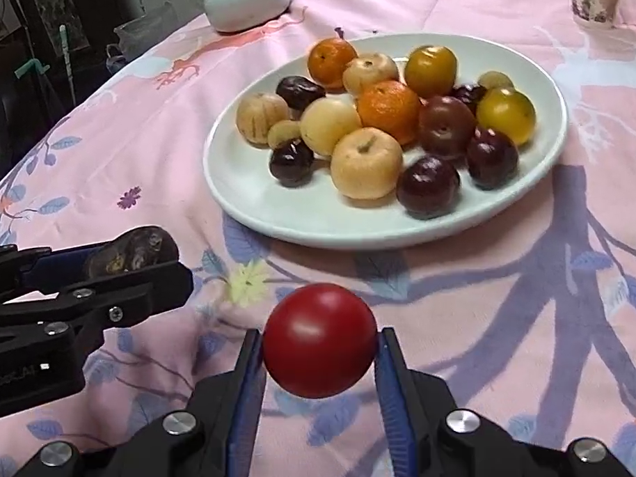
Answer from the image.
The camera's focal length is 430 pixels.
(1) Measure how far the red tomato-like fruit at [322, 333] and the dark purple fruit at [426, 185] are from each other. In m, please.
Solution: 0.140
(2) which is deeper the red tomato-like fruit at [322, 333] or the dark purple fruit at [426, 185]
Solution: dark purple fruit
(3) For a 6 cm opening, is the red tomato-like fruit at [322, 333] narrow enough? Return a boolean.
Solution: True
